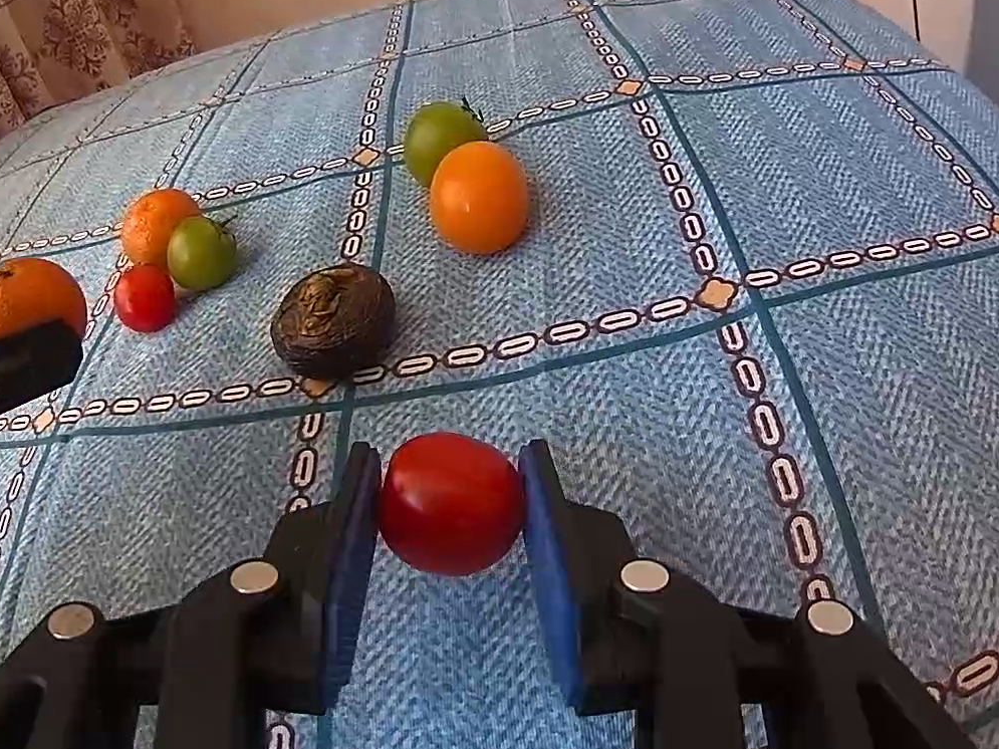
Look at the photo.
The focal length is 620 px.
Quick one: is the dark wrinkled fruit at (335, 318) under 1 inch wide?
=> No.
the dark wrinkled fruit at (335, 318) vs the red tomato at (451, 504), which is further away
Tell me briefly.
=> The dark wrinkled fruit, by depth.
